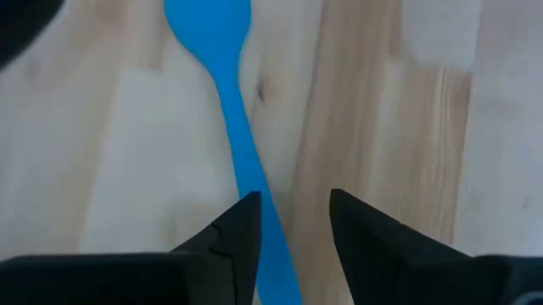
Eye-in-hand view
Q: Tell me how far into the scene the blue silicone spoon at pixel (222, 94) sits, measured from the camera. Give it in cm.
A: approximately 13.7 centimetres
Q: Tell me how far into the scene point (201, 191) sits, measured from the camera. Give it in cm.
A: approximately 13.4 centimetres
Q: Tell me how far into the scene point (434, 123) sits, measured from the camera. Give it in cm.
A: approximately 13.6 centimetres
